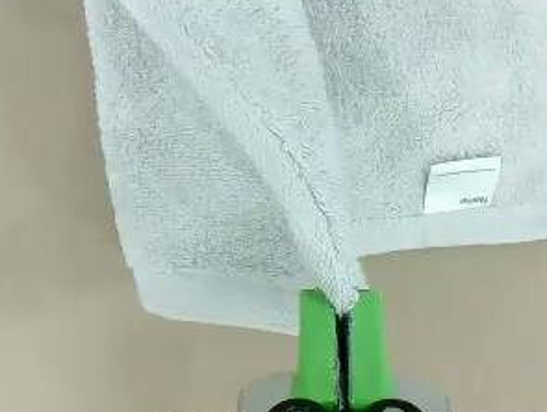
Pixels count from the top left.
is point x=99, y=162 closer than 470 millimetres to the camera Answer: Yes
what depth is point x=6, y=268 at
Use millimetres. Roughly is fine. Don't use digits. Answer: Two hundred seventy millimetres
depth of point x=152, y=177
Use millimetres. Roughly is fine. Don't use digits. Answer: Two hundred fifteen millimetres
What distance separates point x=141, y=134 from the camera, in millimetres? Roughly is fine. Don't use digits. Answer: Two hundred thirteen millimetres
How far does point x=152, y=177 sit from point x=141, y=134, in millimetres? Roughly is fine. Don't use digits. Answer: Fourteen millimetres
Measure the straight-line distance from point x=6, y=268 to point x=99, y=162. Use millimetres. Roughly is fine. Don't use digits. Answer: Sixty-four millimetres
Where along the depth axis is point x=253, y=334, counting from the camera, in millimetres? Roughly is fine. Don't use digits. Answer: Two hundred ninety-six millimetres
